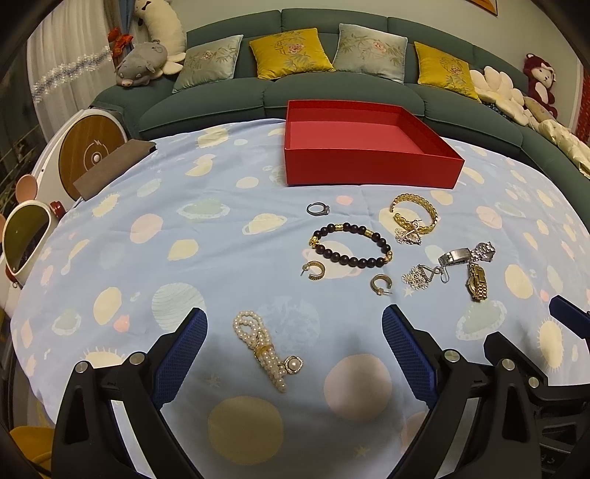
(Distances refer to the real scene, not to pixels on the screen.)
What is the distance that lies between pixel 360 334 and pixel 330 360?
29 mm

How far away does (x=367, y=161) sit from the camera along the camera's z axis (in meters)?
0.24

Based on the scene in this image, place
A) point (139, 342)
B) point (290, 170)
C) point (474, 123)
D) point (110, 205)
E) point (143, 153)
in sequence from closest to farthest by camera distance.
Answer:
point (139, 342) → point (290, 170) → point (110, 205) → point (143, 153) → point (474, 123)

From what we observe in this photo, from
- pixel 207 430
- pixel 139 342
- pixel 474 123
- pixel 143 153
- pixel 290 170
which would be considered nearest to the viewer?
pixel 207 430

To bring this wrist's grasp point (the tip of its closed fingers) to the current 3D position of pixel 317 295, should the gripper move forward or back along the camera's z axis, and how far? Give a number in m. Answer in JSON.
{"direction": "forward", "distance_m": 0.047}

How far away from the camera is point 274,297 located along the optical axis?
178 mm

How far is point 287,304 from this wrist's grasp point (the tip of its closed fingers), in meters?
0.04

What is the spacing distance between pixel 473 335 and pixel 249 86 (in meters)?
1.13

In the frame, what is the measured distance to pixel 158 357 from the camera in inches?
2.70

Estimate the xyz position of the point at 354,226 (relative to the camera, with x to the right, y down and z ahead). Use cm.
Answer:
(5.7, -2.1, 21.6)

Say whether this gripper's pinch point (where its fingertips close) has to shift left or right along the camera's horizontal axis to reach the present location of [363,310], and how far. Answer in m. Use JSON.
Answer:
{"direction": "right", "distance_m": 0.052}

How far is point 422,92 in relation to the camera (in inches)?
30.81

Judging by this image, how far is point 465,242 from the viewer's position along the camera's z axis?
0.662 ft

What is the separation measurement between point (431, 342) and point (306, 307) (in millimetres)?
106

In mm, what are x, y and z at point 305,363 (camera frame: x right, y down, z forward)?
(6, 79, 143)

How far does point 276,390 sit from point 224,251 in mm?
133

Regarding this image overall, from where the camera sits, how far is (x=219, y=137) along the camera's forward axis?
385mm

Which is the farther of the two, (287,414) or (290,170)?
(290,170)

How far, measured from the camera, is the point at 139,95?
82.1cm

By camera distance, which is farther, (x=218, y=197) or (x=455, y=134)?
(x=455, y=134)

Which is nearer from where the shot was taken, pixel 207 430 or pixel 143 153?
pixel 207 430

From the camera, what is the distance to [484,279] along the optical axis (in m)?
0.16

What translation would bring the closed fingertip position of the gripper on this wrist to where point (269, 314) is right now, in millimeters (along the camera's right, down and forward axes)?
(-20, 16, 37)

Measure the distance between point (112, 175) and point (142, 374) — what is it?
1.536 ft

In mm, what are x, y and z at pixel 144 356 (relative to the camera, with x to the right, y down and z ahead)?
(-58, 42, 66)

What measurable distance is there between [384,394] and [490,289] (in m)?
0.15

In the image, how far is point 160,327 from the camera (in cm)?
15.8
